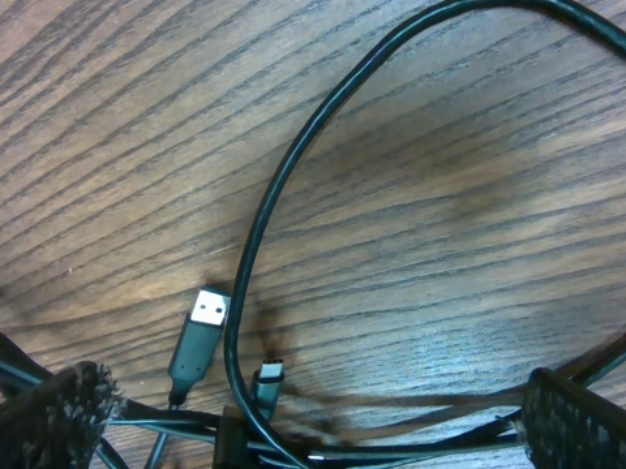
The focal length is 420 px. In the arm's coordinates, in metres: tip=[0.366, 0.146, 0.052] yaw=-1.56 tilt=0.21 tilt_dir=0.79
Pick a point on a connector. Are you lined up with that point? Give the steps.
Connector: pixel (268, 378)
Going straight down, the gripper lands at: (347, 284)
Gap right in the image ≈ -0.028 m
Gap up in the image ≈ -0.038 m
Image right, in the arm's axes = (cos(yaw), sin(yaw)) = (cos(-1.56), sin(-1.56)) = (0.011, -1.000)
Image up, in the arm's axes = (-sin(yaw), cos(yaw)) = (1.000, 0.011)
Move = gap right × image right + gap up × image up = -0.028 × (0.011, -1.000) + (-0.038) × (1.000, 0.011) = (-0.038, 0.028) m
New position = tip + move = (0.366, 0.146) + (-0.038, 0.028) = (0.328, 0.174) m
Length of the move = √((-0.038)² + 0.028²) = 0.047 m
Lined up (within 0.02 m)? 0.047 ≥ 0.02, so no
